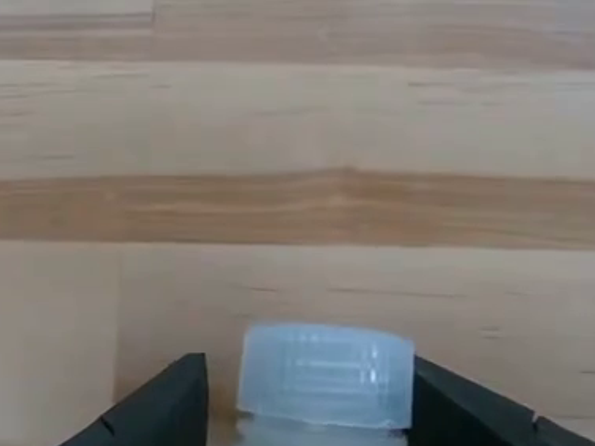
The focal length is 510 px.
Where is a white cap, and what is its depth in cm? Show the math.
Position in the image: (320, 378)
Edges: (322, 424), (331, 327)
Size in the image = sqrt((331 - 322)^2 + (424 - 327)^2) = 97 px
Physical size: about 1.8 cm
Depth = focal length * physical size / size in the image = 510 * 1.8 / 97 = 9.5 cm
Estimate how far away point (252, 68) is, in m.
0.13
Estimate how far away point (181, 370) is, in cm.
9.4
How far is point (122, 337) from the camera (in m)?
0.12
